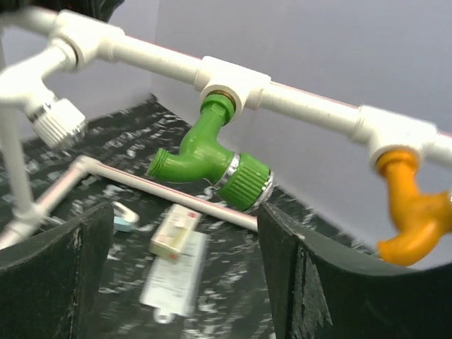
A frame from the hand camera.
Which should you avoid if you want the larger object, the ribbed green knob at pixel (240, 192) or the small box at pixel (181, 219)?
[A] the small box
[B] the ribbed green knob
Answer: [B]
With only a small cloth at hand, which would be easier to cover completely, the ribbed green knob at pixel (240, 192) or the small box at pixel (181, 219)?
[A] the ribbed green knob
[B] the small box
Answer: [A]
